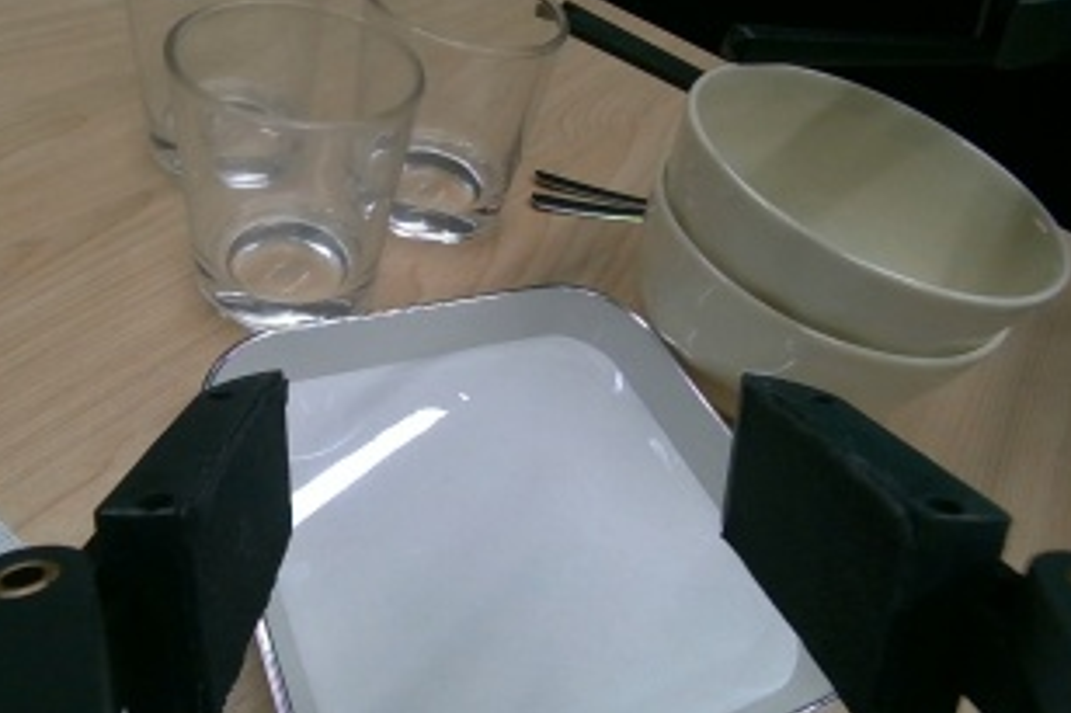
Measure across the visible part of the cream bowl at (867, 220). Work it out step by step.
Real size ≈ 10.6 cm
Opposite edges: (680, 126), (1038, 305)
Size in the image = √((1038 - 680)² + (305 - 126)²) = 400 px
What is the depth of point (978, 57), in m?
0.192
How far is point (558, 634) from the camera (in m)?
0.199
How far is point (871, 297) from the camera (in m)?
0.196
